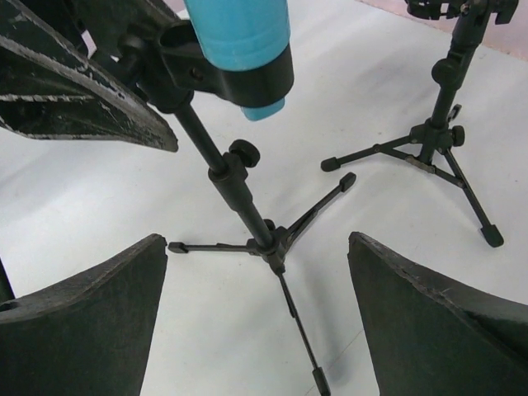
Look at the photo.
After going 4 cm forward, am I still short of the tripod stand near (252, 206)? yes
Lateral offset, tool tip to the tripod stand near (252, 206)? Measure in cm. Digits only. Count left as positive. 0.3
